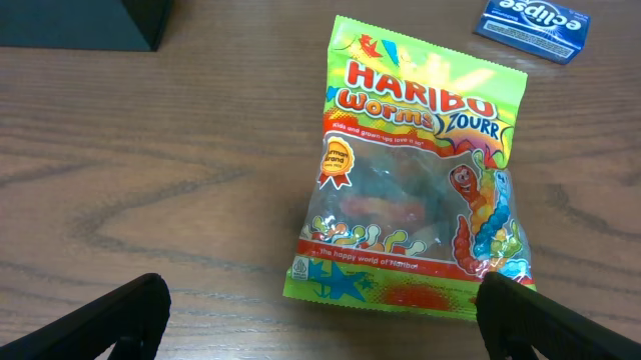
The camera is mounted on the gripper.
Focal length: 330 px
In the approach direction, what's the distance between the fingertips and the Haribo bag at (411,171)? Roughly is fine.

around 11 centimeters

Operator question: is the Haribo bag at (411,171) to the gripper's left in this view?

nope

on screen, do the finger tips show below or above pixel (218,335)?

above

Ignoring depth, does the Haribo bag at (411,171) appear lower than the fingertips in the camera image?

nope

